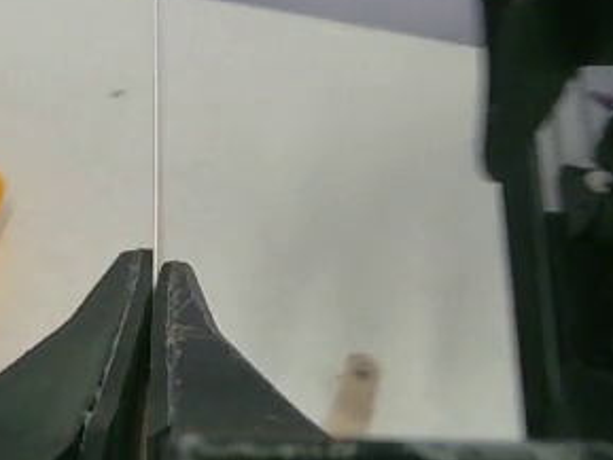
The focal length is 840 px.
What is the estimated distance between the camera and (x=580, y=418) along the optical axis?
0.539 metres

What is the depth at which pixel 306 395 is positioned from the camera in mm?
511

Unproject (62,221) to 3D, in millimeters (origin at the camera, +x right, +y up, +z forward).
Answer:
(-171, 6, 570)

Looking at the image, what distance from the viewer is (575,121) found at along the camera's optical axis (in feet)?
2.529

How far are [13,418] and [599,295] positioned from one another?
57.0 centimetres

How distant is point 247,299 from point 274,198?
0.104m

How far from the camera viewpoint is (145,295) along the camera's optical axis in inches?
4.73

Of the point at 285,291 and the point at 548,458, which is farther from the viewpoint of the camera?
the point at 285,291

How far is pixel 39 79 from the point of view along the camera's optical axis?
0.680m

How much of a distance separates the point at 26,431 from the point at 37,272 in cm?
48.7

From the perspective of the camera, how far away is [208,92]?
2.312ft

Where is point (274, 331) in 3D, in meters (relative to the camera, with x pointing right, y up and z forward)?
(-0.022, -0.064, 0.540)

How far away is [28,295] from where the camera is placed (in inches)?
20.47

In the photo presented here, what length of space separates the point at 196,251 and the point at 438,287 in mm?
167

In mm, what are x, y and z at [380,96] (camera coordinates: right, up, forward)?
(63, 118, 745)

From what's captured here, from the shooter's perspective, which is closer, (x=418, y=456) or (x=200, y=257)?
(x=418, y=456)

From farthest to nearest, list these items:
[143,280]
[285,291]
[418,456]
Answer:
[285,291]
[143,280]
[418,456]

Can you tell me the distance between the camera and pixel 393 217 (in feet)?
2.088

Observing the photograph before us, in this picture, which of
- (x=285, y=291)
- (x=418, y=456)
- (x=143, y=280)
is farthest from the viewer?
(x=285, y=291)

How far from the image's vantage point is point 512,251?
24.93 inches

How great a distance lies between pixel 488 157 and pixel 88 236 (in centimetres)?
32.2

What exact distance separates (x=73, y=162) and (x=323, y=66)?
10.26 inches

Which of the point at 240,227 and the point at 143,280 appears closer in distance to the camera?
the point at 143,280
